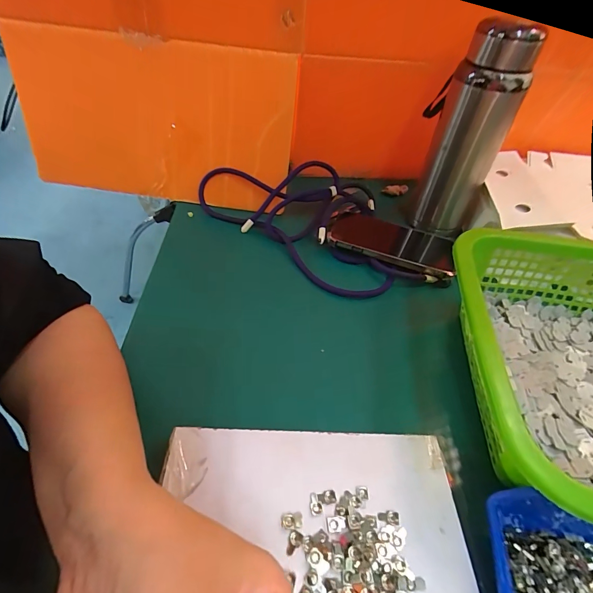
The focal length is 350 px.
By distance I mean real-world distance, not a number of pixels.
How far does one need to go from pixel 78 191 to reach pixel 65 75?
148.6 centimetres

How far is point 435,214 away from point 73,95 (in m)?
0.535

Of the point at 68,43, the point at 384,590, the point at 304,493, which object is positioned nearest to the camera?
the point at 384,590

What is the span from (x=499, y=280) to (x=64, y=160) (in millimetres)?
657

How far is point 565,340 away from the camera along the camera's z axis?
1.180 feet

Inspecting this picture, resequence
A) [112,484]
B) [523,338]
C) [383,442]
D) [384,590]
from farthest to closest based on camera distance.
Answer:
[523,338]
[383,442]
[384,590]
[112,484]

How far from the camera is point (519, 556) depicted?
0.228 meters

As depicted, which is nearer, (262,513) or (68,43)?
(262,513)

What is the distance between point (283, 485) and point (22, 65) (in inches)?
24.08

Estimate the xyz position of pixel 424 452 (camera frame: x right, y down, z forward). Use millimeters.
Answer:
(98, 121, 266)

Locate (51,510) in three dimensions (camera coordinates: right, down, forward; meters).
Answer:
(-0.122, 0.106, 0.172)

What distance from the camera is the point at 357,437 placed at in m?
0.271

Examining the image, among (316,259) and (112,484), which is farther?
(316,259)

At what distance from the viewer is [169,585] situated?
133mm

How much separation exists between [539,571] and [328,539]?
5.41 inches

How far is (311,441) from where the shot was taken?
267 mm

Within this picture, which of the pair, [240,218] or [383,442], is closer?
[383,442]

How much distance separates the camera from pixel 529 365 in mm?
320

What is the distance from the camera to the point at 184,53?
1.354 feet

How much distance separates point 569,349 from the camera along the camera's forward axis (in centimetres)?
35.4

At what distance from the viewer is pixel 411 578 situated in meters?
0.213

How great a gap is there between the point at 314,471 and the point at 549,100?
0.569 metres

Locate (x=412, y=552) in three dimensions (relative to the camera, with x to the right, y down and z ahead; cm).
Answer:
(7.5, 16.7, 22.5)
